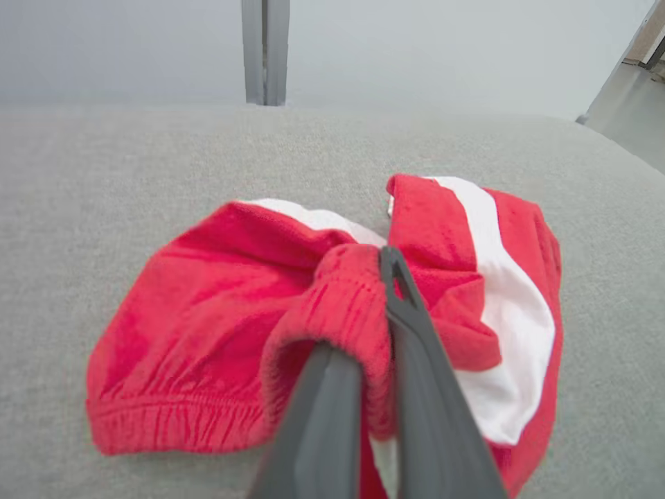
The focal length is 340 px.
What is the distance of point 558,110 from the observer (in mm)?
908

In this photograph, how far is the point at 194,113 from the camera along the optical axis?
0.344 meters

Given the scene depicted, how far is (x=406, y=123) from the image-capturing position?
0.394m

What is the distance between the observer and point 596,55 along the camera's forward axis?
808mm

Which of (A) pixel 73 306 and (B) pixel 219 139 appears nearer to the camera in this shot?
(A) pixel 73 306

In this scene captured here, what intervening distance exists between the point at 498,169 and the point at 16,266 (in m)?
0.394

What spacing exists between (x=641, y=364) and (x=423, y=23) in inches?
26.95

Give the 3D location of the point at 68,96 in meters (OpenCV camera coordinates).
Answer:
(-0.426, -0.248, 0.563)

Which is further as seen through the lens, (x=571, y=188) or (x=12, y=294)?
(x=571, y=188)

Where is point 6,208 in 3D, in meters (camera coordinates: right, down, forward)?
(-0.208, -0.026, 0.227)

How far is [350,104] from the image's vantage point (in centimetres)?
71.8

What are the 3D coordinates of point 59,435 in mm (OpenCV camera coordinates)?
(-116, 79, 151)

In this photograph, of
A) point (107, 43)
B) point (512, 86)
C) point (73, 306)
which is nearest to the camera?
point (73, 306)

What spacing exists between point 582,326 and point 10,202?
1.294 ft

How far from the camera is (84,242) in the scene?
0.706 ft

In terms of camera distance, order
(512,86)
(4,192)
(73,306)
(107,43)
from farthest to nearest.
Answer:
1. (512,86)
2. (107,43)
3. (4,192)
4. (73,306)

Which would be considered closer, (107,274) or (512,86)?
(107,274)

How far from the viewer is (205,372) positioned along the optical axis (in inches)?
5.65

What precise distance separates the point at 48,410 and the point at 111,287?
64mm

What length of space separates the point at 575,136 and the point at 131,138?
22.59 inches

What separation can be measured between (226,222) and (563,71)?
40.56 inches

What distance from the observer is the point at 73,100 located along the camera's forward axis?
0.569 metres

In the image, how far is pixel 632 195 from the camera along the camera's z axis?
0.362 meters
